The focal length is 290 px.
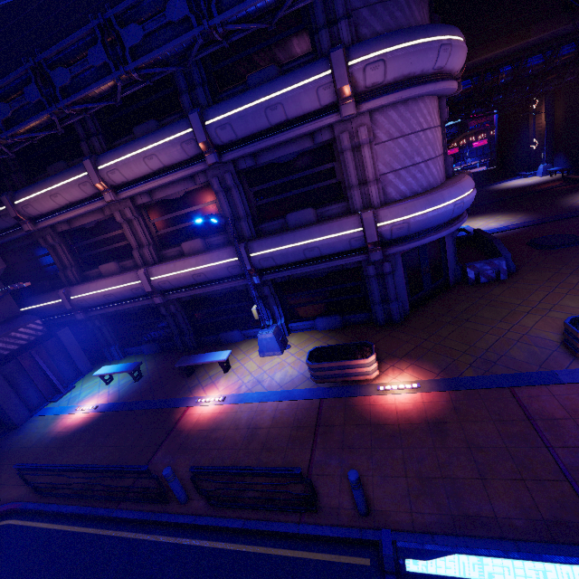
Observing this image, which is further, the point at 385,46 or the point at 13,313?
the point at 13,313

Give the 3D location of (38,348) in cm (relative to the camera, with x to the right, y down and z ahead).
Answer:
(-1208, 285, 1393)

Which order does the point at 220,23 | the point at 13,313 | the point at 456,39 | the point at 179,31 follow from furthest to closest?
1. the point at 13,313
2. the point at 456,39
3. the point at 179,31
4. the point at 220,23

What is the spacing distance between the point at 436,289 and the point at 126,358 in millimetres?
16547

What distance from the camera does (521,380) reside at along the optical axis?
754cm

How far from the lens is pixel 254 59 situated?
977cm

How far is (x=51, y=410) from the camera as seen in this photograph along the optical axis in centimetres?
1321

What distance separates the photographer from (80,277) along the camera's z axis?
48.7 feet

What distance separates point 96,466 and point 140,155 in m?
9.96

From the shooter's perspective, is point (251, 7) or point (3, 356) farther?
point (3, 356)

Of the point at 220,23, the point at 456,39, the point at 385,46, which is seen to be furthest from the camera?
the point at 456,39

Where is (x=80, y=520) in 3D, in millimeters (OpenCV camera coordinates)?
(-5526, 6126, 7672)

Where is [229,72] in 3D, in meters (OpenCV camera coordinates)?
(-2.10, -7.55, 10.09)

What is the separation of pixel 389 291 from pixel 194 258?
316 inches

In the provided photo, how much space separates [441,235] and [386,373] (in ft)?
17.6

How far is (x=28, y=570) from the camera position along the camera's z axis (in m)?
6.83

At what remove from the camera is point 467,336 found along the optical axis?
973 centimetres

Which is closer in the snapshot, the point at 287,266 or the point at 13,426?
the point at 287,266

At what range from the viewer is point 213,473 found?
20.7 feet

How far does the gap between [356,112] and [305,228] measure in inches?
154

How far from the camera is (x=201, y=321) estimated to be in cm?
1464

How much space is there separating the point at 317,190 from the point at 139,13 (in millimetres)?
6808

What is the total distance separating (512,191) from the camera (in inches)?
1044
